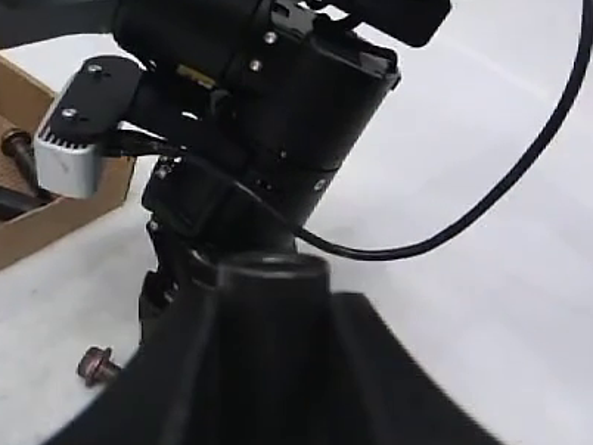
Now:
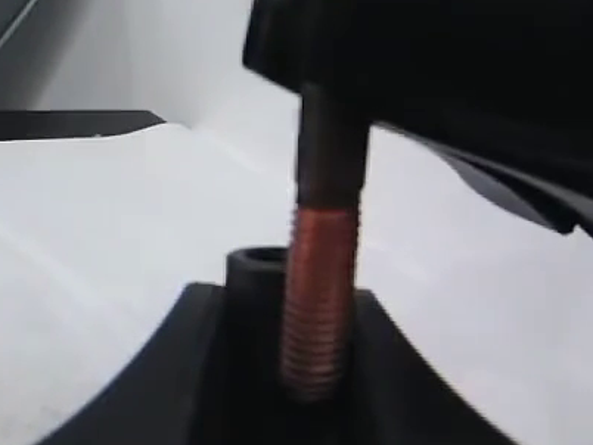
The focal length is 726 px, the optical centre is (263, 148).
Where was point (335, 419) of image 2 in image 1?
on the gripper
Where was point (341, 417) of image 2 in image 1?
on the gripper
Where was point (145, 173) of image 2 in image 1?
hidden
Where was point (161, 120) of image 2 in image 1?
out of view
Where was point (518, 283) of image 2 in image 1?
out of view
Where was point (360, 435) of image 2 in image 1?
on the gripper
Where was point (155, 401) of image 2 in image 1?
on the gripper
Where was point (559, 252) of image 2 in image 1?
out of view
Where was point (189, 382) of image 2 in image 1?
on the gripper
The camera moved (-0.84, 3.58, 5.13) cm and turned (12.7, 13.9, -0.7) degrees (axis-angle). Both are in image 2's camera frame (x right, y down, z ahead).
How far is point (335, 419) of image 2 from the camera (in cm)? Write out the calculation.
Match in image 1: it moves with the camera, so can't triangulate
Estimated depth ≈ 10.5 cm
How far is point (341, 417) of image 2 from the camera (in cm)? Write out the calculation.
Match in image 1: it moves with the camera, so can't triangulate
Estimated depth ≈ 10.2 cm
